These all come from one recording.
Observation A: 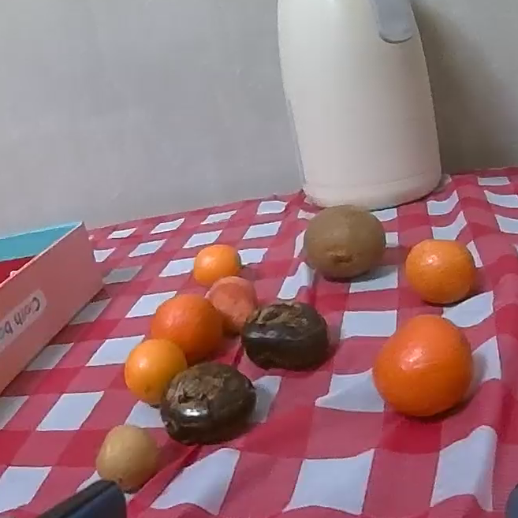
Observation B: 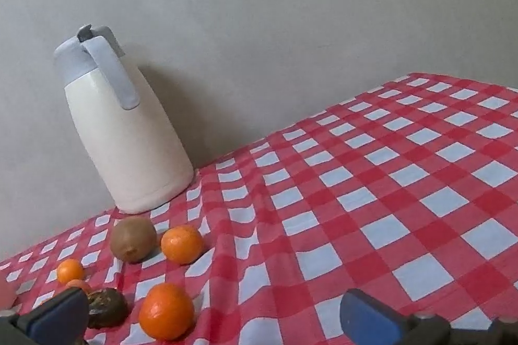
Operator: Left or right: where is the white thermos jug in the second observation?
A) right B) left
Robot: B)
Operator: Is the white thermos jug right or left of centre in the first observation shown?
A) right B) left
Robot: A)
